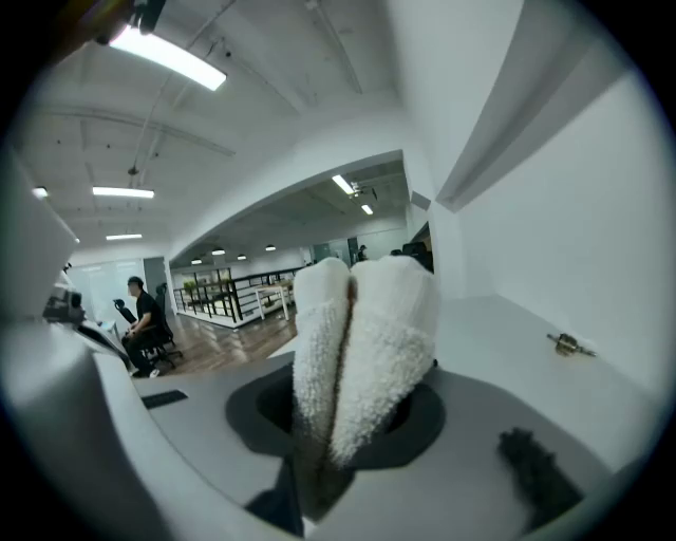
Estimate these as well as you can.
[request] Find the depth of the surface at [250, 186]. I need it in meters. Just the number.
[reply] 2.24
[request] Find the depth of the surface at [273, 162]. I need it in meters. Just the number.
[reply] 2.02
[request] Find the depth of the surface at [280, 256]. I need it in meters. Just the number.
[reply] 5.58
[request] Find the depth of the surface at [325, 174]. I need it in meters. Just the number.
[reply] 1.81
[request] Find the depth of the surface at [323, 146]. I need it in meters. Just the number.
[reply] 1.69
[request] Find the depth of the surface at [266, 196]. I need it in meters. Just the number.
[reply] 2.11
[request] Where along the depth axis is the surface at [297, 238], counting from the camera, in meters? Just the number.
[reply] 5.81
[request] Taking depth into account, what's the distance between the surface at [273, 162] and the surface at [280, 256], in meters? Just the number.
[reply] 3.90
